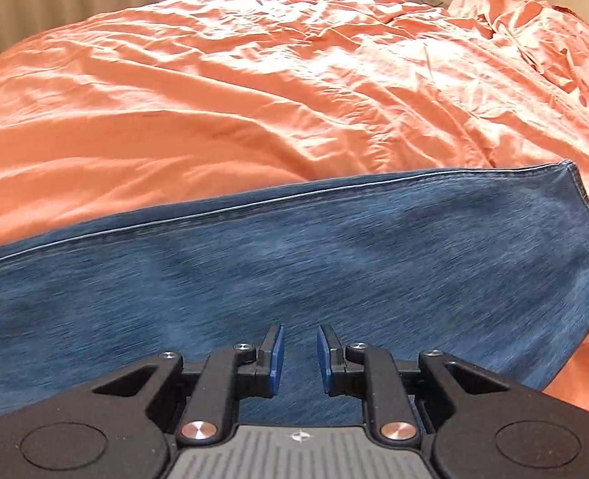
Along the viewing direction, how far away is the point at (167, 372)?
Relative to the camera, the point at (167, 372) sits at a depth of 8.1 centimeters.
What is the distance between the camera and the point at (542, 283)?
The point at (542, 283) sits 23.2 centimeters from the camera.
Which is nearer to the camera, would you say: the point at (485, 114) or the point at (254, 413)?
Comparing the point at (485, 114) with the point at (254, 413), the nearer to the camera is the point at (254, 413).
